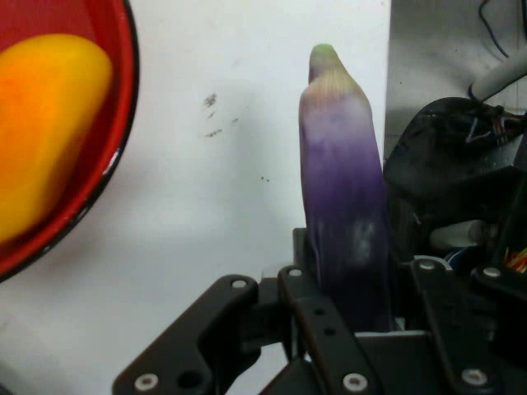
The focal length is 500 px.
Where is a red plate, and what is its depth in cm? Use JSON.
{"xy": [104, 22], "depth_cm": 28.0}
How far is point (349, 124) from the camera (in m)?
0.164
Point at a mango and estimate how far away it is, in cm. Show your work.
Location: (55, 76)
Edges: (55, 34), (55, 203)
Size in pixels = 203 - 34 = 169 px
True size: about 8.6 cm
Depth = focal length * true size / size in pixels = 500 * 8.6 / 169 = 25.4 cm
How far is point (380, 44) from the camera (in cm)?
30.2
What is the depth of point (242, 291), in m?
0.142
